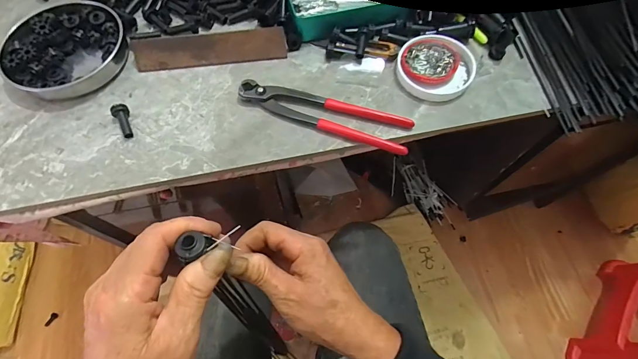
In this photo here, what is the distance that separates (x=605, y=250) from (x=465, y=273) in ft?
1.705

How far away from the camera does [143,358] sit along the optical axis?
0.178 meters

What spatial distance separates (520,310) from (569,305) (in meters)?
0.157

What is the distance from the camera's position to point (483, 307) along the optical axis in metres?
1.062

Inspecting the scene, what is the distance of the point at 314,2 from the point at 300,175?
776mm

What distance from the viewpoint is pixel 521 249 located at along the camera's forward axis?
1152 mm

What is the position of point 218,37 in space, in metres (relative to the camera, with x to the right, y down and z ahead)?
(-0.123, -0.175, 0.412)

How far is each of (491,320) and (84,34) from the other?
1215 millimetres

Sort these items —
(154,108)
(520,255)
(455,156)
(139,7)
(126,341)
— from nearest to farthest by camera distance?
1. (126,341)
2. (154,108)
3. (139,7)
4. (455,156)
5. (520,255)

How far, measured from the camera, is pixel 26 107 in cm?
39.9

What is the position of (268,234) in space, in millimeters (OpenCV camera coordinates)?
(-40, 44, 270)

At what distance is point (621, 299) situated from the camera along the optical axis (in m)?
1.005

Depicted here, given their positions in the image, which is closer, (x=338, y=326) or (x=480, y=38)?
(x=338, y=326)

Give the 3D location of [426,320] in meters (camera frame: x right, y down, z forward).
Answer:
(0.331, 0.431, 1.029)

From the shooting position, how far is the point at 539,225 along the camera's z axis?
1.177 meters

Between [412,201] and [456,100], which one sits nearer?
[456,100]

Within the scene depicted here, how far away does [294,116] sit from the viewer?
0.391m

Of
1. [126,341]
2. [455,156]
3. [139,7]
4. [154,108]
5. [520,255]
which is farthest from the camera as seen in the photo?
[520,255]

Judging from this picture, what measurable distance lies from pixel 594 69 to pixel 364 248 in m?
0.367

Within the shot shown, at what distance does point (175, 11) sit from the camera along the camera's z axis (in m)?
0.463

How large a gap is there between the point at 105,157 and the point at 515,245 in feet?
4.060

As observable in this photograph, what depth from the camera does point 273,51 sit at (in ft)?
1.389

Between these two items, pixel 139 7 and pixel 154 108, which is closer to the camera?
pixel 154 108
